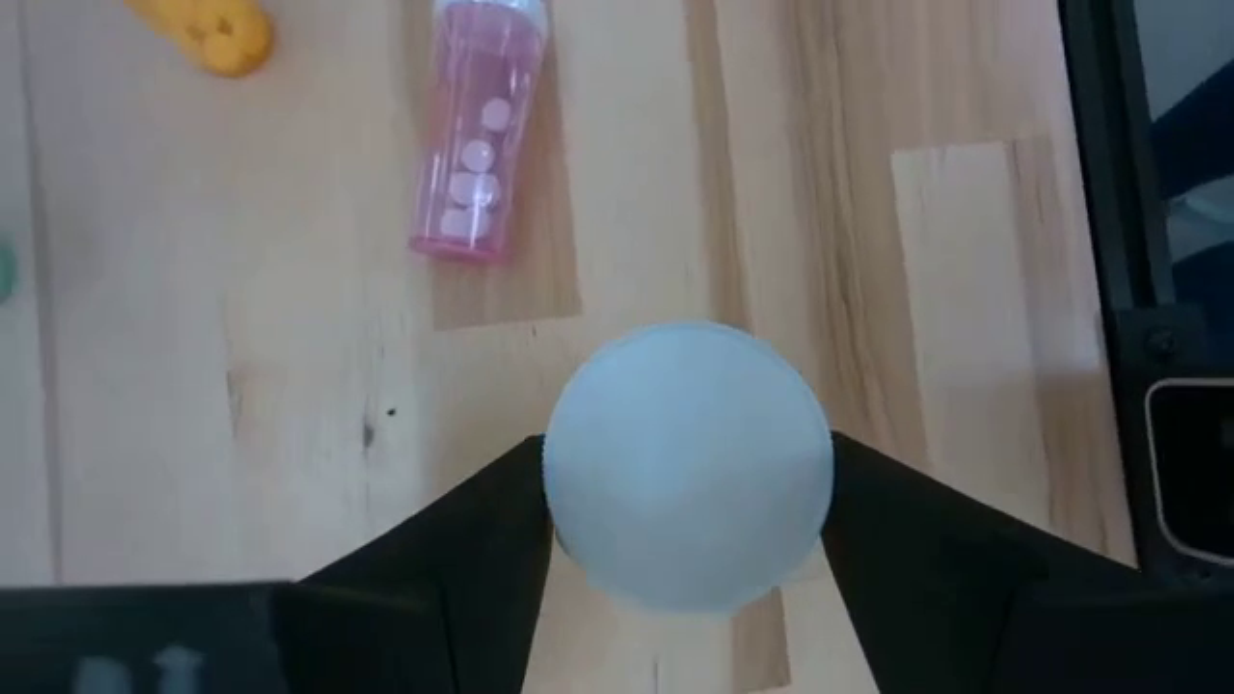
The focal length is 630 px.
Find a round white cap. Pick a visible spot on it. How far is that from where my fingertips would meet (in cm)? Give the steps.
Where the fingertips would meet: pixel (680, 462), depth ≈ 11.0 cm
Round white cap: pixel (687, 442), depth ≈ 9.3 cm
Ahead = object depth − fingertip depth = 9.3 − 11.0 = -1.7 cm
Right of the fingertips ≈ 0.0 cm
Down from the fingertips ≈ -0.6 cm
Straight-line distance = √(ahead² + right² + down²) = √((-1.7)² + 0.0² + (-0.6)²) = 1.8 cm
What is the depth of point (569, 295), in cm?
16.2
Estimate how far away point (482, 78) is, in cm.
15.7
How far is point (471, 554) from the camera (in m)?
0.067
